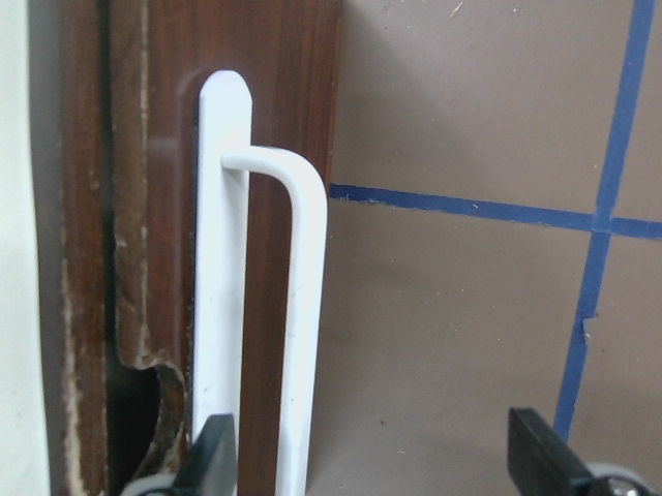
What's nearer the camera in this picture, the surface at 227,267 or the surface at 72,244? The surface at 72,244.
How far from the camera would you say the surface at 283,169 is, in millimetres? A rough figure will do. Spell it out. One hundred forty-one millimetres.
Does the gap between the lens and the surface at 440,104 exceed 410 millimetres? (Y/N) N.
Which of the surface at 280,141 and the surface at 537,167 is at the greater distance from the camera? The surface at 537,167.
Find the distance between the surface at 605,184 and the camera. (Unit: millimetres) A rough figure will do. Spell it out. Two hundred sixty millimetres.
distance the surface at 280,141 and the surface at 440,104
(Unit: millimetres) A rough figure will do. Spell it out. One hundred twelve millimetres.
